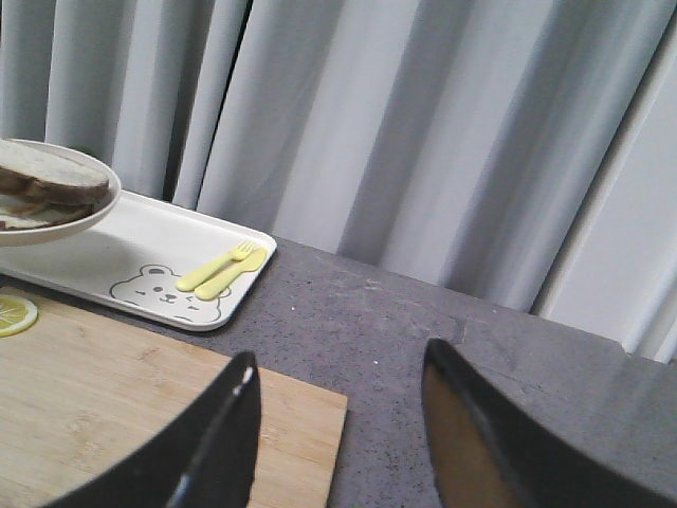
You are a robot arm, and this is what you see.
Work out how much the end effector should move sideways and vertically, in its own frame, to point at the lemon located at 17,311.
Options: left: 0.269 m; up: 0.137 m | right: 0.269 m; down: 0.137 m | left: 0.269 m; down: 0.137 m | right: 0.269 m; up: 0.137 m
left: 0.269 m; down: 0.137 m

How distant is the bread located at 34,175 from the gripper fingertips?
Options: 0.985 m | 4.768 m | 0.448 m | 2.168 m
0.448 m

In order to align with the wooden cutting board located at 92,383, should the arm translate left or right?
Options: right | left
left

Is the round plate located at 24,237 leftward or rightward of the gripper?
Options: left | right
left

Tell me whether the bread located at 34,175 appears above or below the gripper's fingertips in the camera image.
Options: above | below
above

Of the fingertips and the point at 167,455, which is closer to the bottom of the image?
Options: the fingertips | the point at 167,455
the point at 167,455

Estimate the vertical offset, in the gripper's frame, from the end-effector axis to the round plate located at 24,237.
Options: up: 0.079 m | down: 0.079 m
down: 0.079 m

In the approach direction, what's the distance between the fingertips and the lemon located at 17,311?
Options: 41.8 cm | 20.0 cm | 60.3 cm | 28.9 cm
28.9 cm

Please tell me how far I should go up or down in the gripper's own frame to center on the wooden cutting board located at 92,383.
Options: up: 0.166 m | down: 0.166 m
down: 0.166 m

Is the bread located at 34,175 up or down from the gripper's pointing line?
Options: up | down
down

